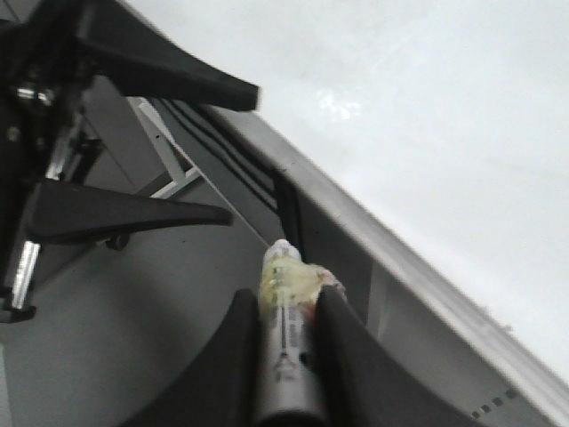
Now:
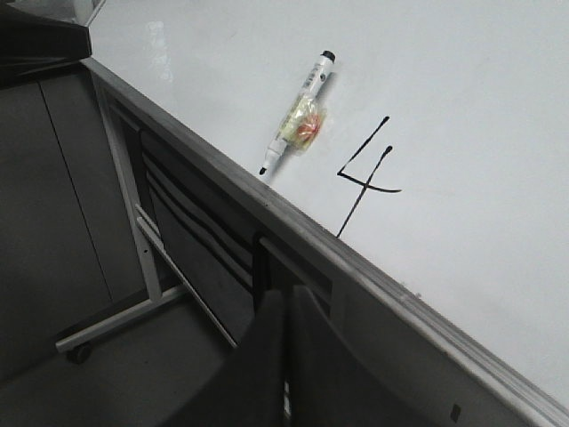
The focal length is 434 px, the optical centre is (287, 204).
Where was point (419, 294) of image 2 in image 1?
[509, 327]
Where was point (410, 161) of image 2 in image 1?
[497, 120]
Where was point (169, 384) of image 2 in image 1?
[209, 260]
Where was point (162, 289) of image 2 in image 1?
[183, 169]
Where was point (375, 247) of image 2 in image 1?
[442, 250]
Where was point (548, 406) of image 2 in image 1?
out of view
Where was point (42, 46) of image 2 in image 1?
out of view
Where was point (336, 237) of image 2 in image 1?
[384, 226]
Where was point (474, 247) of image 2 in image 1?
out of view
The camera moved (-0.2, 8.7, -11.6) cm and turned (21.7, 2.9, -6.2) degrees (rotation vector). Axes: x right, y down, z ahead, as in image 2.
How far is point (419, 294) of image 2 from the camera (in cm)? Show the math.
Match in image 1: (509, 327)
Lens distortion: small
Without the rotation = (509, 327) rotated by (-21.7, -2.9, 6.2) degrees = (500, 560)
Disparity in y = 560 - 294 = 266 px
Pixels from centre = 560 - 204 = 356 px
Depth = (focal length * move down - pixels from centre * move ahead) / disparity = (434 * 8.7 - 356 * (-11.6)) / 266 = (3775.8 - (-4129.6)) / 266 = 7905.4 / 266 = 29.7 cm
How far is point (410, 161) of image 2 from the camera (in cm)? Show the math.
Match in image 1: (497, 120)
Lens distortion: small
Without the rotation = (497, 120) rotated by (-21.7, -2.9, 6.2) degrees = (471, 308)
Disparity in y = 308 - 161 = 147 px
Pixels from centre = 308 - 204 = 104 px
Depth = (focal length * move down - pixels from centre * move ahead) / disparity = (434 * 8.7 - 104 * (-11.6)) / 147 = (3775.8 - (-1206.4)) / 147 = 4982.2 / 147 = 33.9 cm
